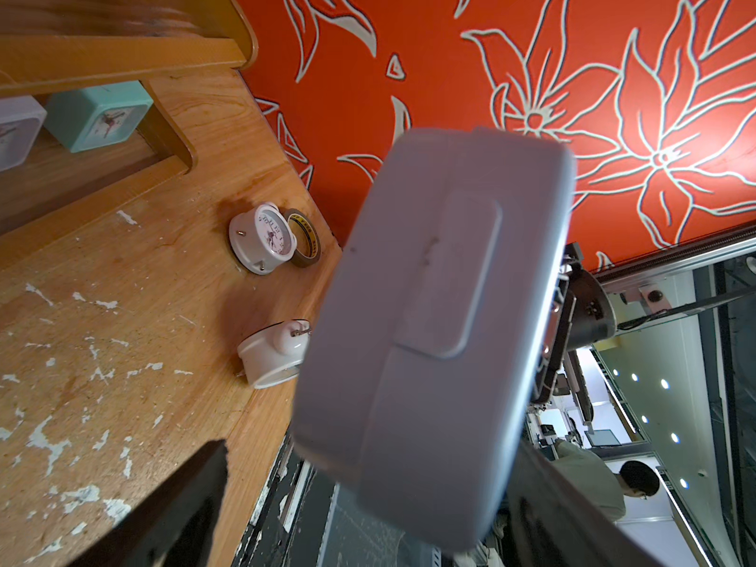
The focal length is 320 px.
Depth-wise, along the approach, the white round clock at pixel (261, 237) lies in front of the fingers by 13 in.
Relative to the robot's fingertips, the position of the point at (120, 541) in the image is lower.
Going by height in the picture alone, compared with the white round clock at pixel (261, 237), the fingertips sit lower.
